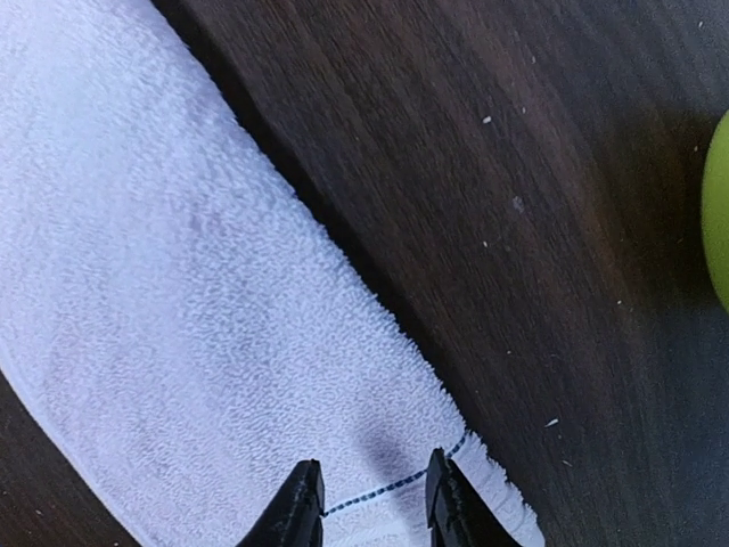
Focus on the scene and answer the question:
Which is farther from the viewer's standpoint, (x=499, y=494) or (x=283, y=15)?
(x=499, y=494)

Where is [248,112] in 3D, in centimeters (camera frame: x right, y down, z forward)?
(-3.7, -4.8, 10.6)

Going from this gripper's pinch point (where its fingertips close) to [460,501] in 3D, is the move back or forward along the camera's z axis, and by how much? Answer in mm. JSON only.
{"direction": "back", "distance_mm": 23}

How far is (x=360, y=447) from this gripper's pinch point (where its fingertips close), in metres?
0.025

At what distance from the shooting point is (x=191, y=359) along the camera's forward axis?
11.3 cm

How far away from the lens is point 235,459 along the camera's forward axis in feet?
0.390

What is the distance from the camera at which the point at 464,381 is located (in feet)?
0.393

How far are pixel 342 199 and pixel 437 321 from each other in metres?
0.047

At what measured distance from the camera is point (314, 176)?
4.31 inches

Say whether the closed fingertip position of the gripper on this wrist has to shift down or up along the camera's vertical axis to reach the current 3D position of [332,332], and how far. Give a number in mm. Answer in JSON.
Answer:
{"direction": "up", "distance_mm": 37}

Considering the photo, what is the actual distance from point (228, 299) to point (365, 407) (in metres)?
0.053

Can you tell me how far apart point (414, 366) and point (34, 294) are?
0.145 meters

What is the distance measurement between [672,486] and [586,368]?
0.107m

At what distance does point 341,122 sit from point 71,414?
15.3 cm

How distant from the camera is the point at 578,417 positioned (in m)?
0.123

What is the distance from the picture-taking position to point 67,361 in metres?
0.114

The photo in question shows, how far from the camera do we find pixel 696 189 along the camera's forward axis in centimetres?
11.0

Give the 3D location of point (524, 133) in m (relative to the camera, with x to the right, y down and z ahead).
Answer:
(0.048, -0.042, 0.108)

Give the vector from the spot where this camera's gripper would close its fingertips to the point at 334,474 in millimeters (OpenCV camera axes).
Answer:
(-14, 14, 26)

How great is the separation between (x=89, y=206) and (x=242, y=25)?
0.257 feet

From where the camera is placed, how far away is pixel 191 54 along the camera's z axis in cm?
10.2

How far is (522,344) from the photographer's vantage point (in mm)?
118

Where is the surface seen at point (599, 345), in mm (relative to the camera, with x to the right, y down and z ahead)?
(81, 26, 119)
